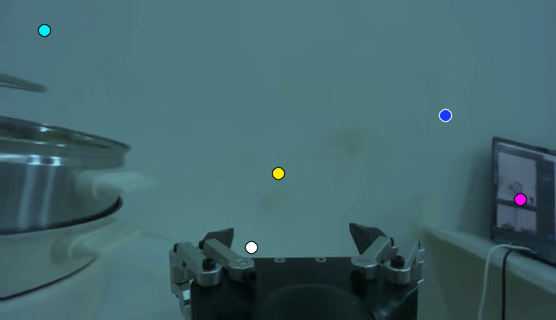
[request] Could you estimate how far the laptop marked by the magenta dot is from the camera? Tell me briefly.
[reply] 68.8 centimeters.
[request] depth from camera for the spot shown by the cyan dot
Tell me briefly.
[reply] Depth: 63.1 centimeters.
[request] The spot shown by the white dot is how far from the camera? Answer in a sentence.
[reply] I'd say 68.6 centimeters.
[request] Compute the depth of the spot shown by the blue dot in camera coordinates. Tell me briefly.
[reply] Depth: 72.7 centimeters.
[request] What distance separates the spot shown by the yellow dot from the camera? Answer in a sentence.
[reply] The depth is 68.7 centimeters.
